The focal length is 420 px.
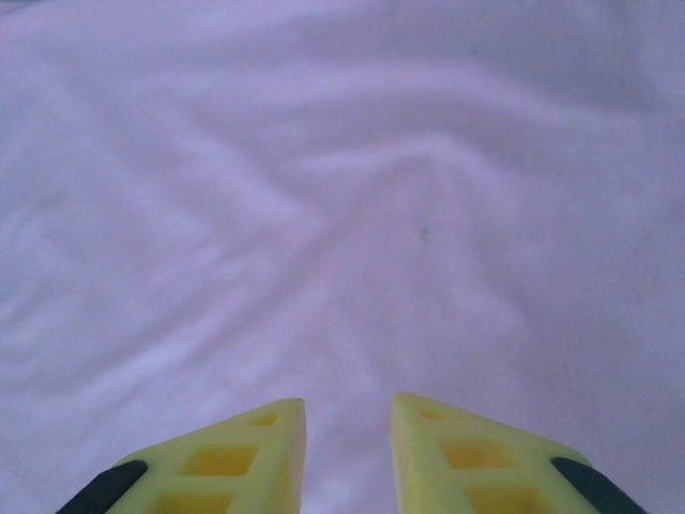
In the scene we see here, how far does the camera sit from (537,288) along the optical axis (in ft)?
0.56

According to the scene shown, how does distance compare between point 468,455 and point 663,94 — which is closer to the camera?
point 468,455

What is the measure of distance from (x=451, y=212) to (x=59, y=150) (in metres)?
0.22

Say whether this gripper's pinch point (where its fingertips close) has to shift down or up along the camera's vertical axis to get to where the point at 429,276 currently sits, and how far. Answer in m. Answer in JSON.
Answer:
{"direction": "up", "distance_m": 0.027}

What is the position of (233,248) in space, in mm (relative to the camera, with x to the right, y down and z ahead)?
(-55, -4, 208)

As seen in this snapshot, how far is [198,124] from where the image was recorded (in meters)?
0.21

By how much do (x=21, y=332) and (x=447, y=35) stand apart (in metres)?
0.28

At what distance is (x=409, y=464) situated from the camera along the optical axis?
2.78 inches

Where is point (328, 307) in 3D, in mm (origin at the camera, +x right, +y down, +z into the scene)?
(-7, 24, 197)

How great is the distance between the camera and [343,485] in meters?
0.20

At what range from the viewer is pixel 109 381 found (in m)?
0.23

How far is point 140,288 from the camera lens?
0.22 m

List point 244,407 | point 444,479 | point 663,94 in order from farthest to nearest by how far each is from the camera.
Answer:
point 244,407 > point 663,94 > point 444,479

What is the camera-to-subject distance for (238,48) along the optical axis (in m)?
0.20

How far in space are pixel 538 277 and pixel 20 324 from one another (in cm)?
28.7

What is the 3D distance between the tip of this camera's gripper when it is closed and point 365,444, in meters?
0.12

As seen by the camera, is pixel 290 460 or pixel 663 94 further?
pixel 663 94

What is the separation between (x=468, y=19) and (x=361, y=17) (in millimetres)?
47

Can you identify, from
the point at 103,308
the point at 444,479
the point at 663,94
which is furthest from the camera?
the point at 103,308

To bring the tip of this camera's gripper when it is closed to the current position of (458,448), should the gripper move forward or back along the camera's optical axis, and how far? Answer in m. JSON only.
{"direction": "back", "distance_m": 0.022}

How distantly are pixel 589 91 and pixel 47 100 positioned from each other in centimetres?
27.5

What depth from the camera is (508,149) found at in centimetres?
17.2

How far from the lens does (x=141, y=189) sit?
0.22m

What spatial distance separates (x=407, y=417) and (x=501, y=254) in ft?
0.38

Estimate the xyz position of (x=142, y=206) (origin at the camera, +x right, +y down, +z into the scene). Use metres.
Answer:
(-0.107, -0.027, 0.221)

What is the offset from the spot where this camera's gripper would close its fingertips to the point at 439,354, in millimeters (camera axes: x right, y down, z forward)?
(41, 8, 91)

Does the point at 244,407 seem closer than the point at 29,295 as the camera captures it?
Yes
